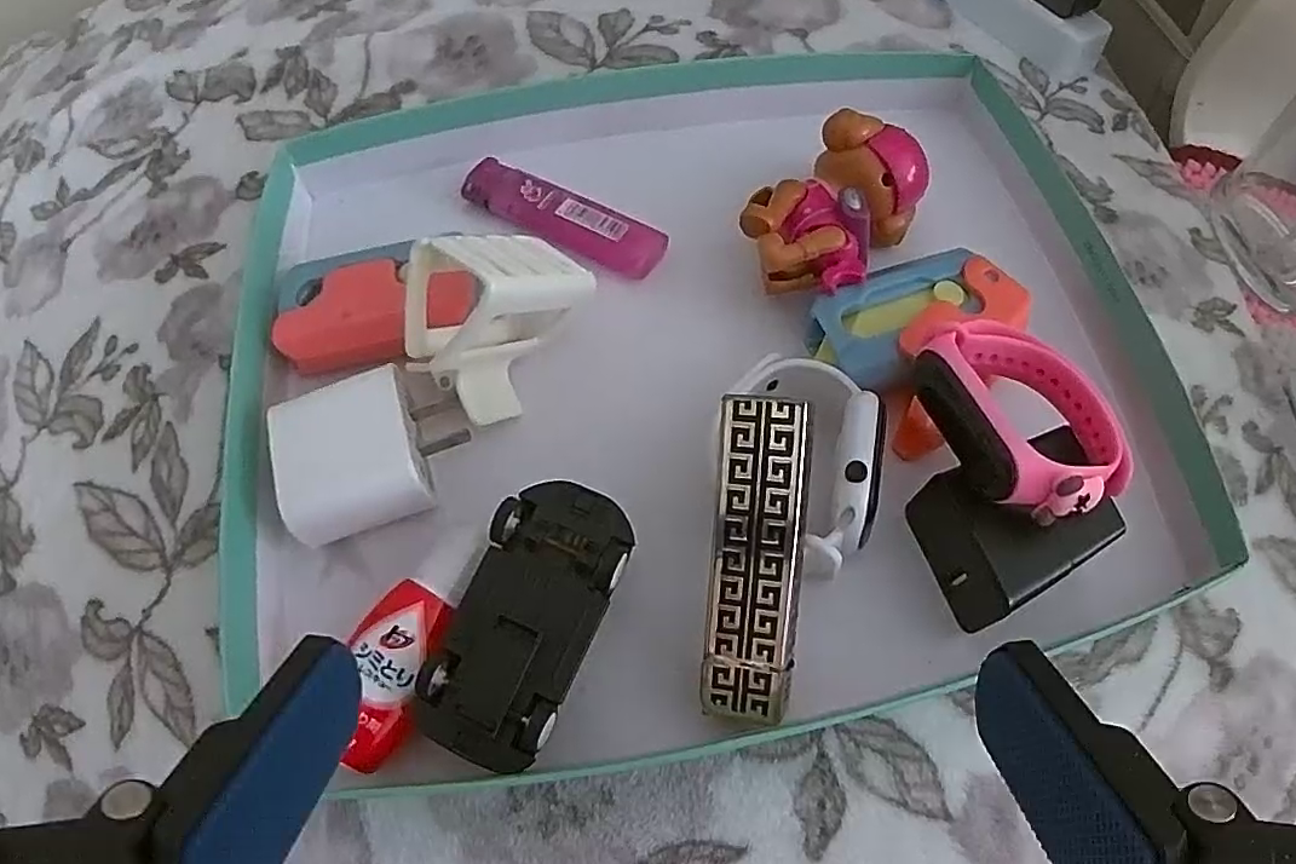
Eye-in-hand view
Someone meant to say 'the right one' of the white charger and the gold-and-black patterned bar, as the camera sees them, but said 'the left one' by mistake. Which did they intend, the gold-and-black patterned bar or the white charger?

the gold-and-black patterned bar

Someone told to hand over the left one of the black block at (1013, 553) and the upturned black toy car, as seen in this photo, gives the black block at (1013, 553). Was that wrong?

yes

Looking through the camera, which side of the upturned black toy car does the toy dog not sit on, left or right?

left

If you edit the photo so the black block at (1013, 553) and the gold-and-black patterned bar trade places, would the black block at (1013, 553) then be on the right or left of the gold-and-black patterned bar?

left

Suppose the image is rotated 180 degrees. Which of the magenta lighter or the upturned black toy car would end up nearer the bottom edge?

the magenta lighter

If the gripper is at the image centre, which way, right or left, must it move in the image to reach the orange case at (341, 317)?

left

